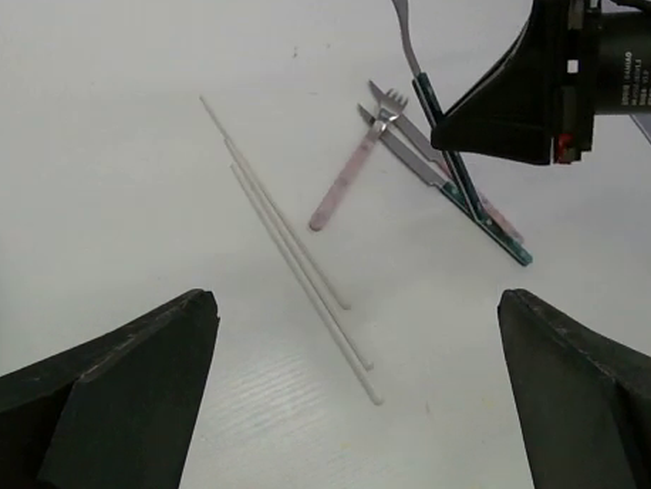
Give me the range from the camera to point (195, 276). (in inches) Somewhere near 16.7 in.
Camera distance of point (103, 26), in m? Its depth is about 0.509 m.
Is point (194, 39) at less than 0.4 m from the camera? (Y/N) N.
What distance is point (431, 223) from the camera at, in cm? Roughly 51.9 cm from the viewpoint.
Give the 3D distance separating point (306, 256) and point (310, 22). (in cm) Around 28.6 cm, point to point.
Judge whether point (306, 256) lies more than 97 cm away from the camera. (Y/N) N.
